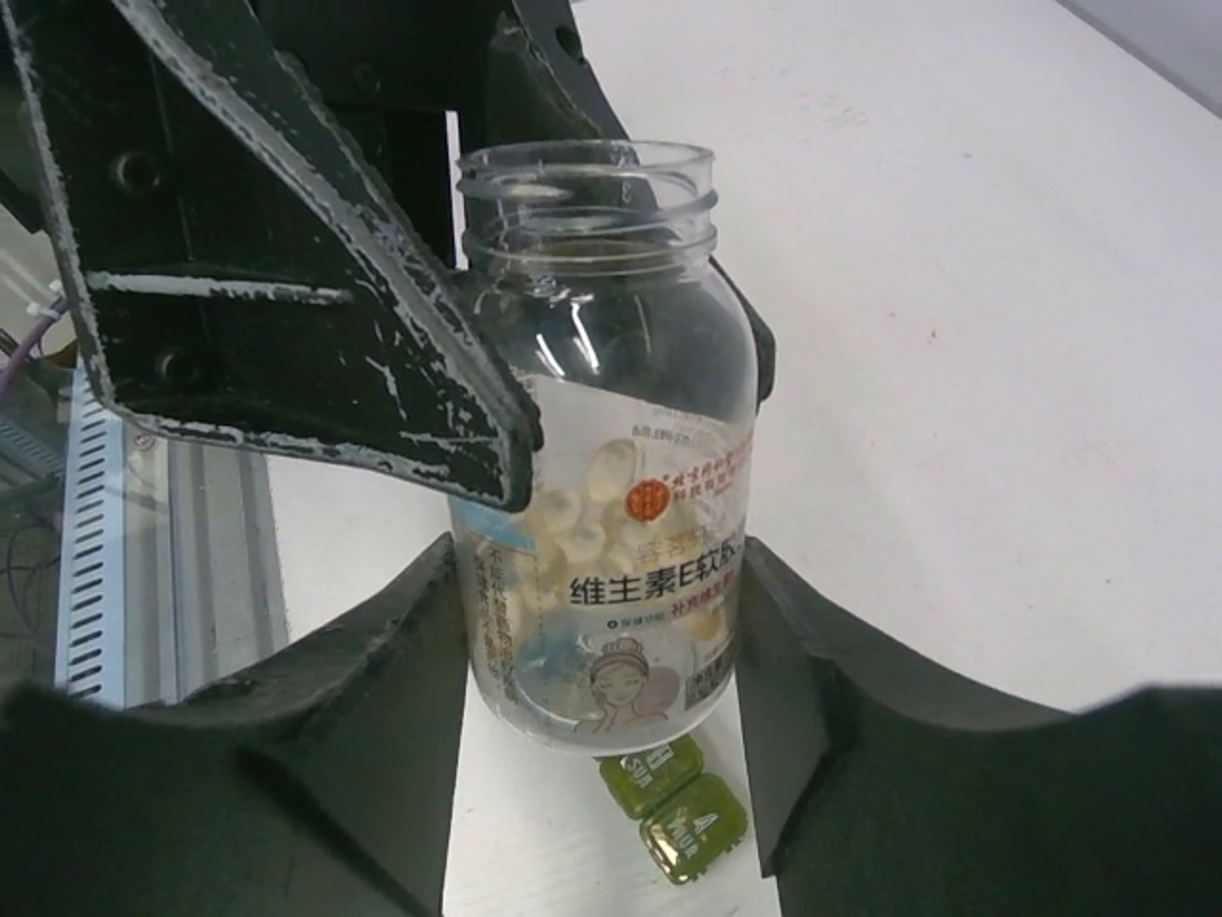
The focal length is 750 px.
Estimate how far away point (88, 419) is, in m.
0.489
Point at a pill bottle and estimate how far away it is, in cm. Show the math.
Position in the image: (600, 593)
Opposite edges: (596, 755), (611, 142)
Size in pixels = sqrt((611 - 596)^2 + (755 - 142)^2) = 613 px
Actual size: about 9.6 cm
Distance = focal length * actual size / size in pixels = 750 * 9.6 / 613 = 11.7 cm
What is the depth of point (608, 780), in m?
0.317
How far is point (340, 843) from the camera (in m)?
0.073
